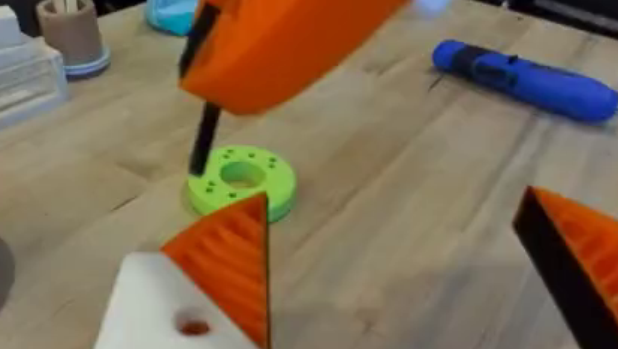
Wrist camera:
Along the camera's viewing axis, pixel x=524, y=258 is 434 millimeters out.
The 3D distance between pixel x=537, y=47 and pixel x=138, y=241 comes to 640 millimeters.
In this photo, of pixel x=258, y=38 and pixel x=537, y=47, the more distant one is pixel x=537, y=47.
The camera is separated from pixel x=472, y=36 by 799 millimeters.
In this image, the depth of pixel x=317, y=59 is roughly 116 millimeters.
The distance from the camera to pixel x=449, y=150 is 549 millimeters.
